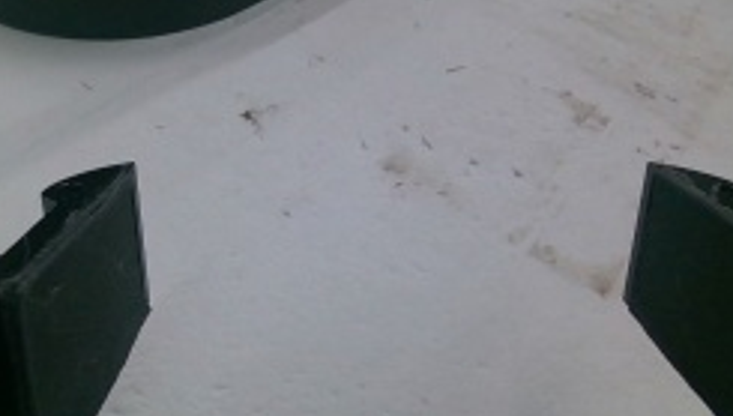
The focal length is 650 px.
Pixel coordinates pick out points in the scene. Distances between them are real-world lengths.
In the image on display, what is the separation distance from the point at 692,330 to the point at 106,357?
0.265 feet

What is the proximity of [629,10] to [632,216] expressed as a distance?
12.8 centimetres

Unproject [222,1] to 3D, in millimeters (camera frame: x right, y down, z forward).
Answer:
(-56, -80, 246)

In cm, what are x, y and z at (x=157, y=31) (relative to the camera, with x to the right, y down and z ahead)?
(-7.9, -6.6, 23.8)

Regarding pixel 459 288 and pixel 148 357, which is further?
pixel 459 288

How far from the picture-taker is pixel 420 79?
0.238m

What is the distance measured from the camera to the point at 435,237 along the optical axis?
18.9 cm

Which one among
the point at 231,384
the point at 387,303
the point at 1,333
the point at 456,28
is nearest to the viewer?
the point at 1,333

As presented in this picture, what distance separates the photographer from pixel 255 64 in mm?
234

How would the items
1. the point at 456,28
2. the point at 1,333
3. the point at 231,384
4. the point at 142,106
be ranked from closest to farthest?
the point at 1,333, the point at 231,384, the point at 142,106, the point at 456,28

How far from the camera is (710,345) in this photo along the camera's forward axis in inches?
3.51

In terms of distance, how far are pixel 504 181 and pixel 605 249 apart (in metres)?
0.036

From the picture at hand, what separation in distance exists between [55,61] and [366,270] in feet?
0.452

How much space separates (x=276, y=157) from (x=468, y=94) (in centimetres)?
7.7

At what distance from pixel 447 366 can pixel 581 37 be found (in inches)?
6.60

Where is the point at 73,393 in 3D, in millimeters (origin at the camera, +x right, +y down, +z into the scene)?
(-36, 22, 77)

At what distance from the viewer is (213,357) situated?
155mm

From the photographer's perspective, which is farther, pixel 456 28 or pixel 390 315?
pixel 456 28

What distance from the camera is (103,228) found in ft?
0.284

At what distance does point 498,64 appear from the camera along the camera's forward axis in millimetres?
250

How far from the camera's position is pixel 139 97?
21.5 cm

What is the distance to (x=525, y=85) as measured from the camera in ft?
0.797

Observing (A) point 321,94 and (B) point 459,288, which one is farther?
(A) point 321,94
